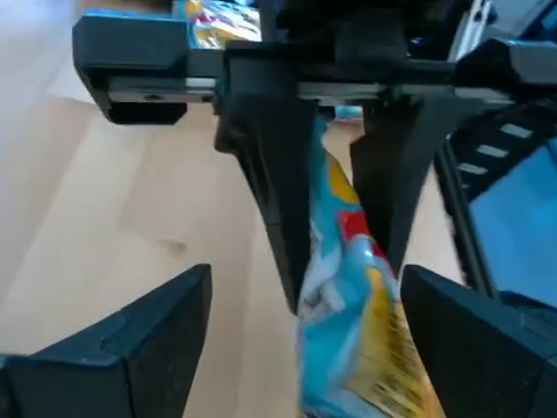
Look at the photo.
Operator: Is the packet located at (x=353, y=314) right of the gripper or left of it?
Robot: right
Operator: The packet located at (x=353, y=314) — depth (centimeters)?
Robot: 10.5
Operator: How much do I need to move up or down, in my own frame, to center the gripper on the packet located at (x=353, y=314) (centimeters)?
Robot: 0.7 down
